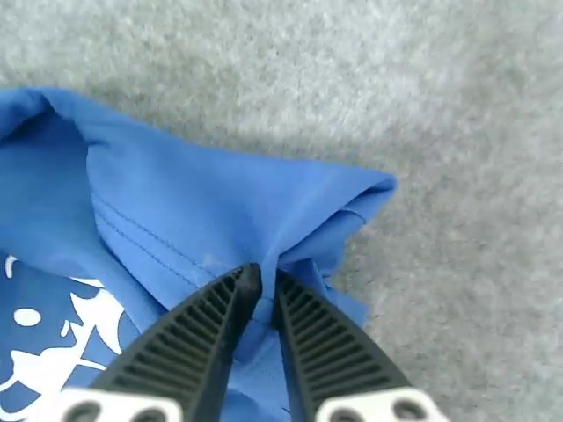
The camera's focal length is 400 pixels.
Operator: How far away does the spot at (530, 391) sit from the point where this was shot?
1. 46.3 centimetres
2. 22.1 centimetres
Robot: 2
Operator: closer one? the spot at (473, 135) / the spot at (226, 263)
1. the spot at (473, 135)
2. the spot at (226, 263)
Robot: 2
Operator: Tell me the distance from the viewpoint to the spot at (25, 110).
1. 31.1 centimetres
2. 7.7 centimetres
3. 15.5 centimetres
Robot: 3
